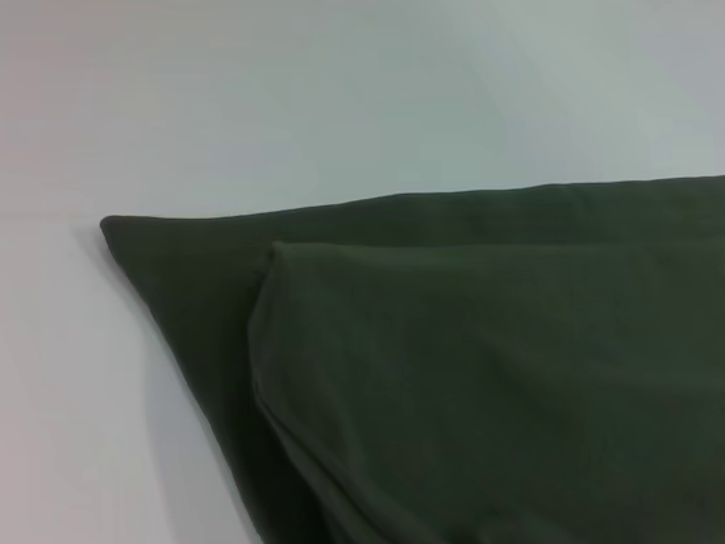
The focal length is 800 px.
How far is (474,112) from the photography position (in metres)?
0.47

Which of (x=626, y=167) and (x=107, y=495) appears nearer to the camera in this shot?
(x=107, y=495)

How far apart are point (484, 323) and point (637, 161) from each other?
0.22 metres

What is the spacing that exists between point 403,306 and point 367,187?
0.277ft

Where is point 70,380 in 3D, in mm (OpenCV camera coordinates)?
(-91, 34, 252)

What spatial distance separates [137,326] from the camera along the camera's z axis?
276mm

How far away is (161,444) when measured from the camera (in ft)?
0.81

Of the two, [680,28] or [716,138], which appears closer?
[716,138]

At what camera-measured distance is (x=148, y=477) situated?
9.35 inches

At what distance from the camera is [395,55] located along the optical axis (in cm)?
50.2

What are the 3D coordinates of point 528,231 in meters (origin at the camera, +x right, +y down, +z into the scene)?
(0.079, -0.020, 0.383)

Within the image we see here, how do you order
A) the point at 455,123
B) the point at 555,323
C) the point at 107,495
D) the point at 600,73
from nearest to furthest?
the point at 107,495
the point at 555,323
the point at 455,123
the point at 600,73

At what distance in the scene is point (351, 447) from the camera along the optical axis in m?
0.26

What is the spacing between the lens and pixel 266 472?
0.819ft

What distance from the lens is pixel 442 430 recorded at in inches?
10.94

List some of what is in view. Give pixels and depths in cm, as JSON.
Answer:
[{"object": "shirt", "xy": [523, 398], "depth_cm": 29.7}]

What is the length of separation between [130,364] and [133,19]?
0.812 ft

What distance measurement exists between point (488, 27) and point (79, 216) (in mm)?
383
